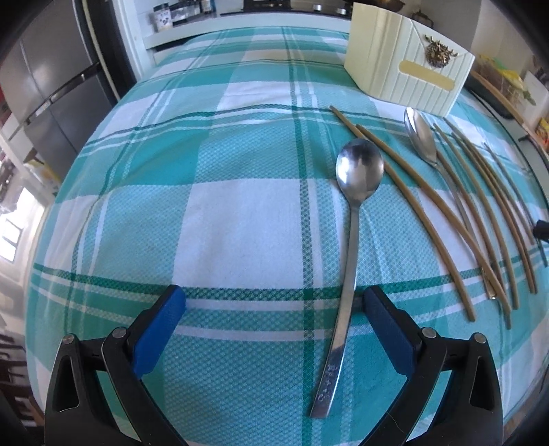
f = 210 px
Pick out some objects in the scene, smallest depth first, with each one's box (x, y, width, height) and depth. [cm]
metal spoon: [310, 139, 74, 279]; 12.2 cm
metal spoon: [404, 107, 92, 192]; 15.7 cm

